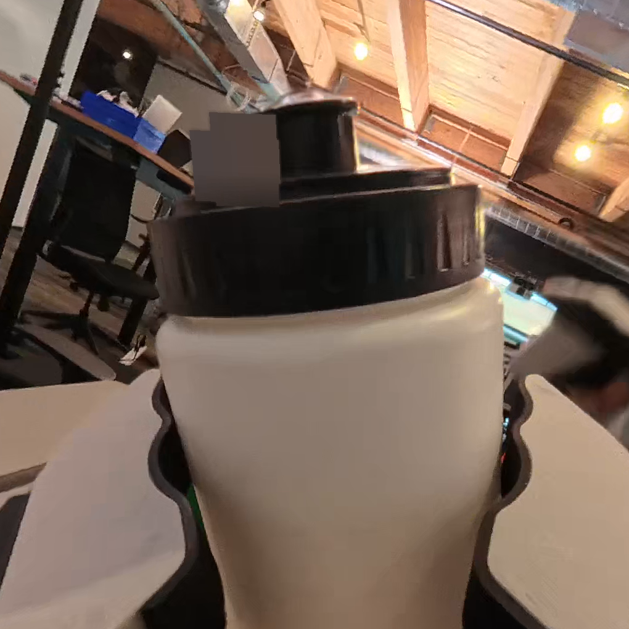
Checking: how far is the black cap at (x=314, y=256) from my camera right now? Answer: The camera is 7.7 centimeters from the black cap at (x=314, y=256).
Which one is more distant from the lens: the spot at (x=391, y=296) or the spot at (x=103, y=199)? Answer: I think the spot at (x=103, y=199).
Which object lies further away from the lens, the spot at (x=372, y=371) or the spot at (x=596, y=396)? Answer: The spot at (x=596, y=396).
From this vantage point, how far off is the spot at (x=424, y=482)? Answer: Looks like 8.4 centimeters.
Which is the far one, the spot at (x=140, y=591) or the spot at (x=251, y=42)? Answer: The spot at (x=251, y=42) is farther.
